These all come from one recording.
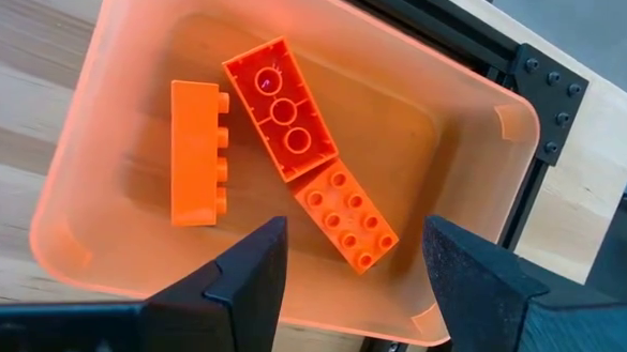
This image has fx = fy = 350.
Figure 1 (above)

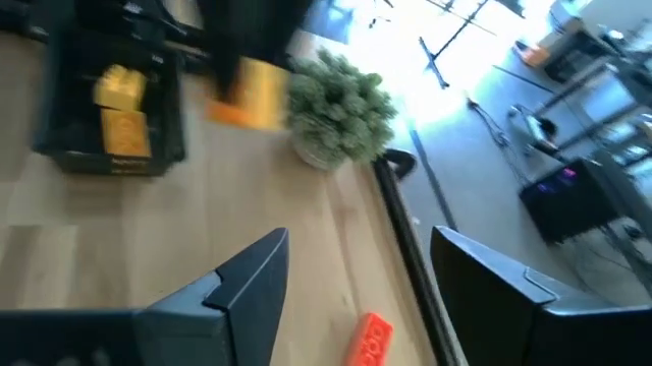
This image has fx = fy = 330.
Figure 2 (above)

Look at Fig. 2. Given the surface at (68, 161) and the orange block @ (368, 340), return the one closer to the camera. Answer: the surface at (68, 161)
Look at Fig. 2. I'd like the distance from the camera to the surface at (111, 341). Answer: 0.036m
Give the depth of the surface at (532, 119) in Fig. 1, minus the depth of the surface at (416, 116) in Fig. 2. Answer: -2.271m
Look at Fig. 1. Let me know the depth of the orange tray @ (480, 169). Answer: 0.193m
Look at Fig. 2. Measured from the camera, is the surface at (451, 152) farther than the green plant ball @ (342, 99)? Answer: yep
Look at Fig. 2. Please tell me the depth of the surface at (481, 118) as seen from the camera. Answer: 2.978m
